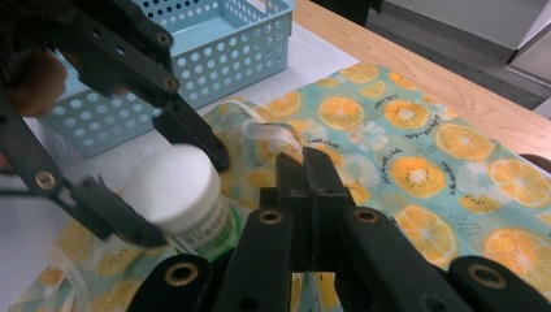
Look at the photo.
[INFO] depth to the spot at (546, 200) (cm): 24.2
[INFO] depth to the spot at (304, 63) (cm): 39.0
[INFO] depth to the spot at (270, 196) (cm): 9.0
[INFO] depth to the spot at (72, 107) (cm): 25.4
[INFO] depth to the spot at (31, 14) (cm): 10.9
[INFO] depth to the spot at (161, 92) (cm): 12.9
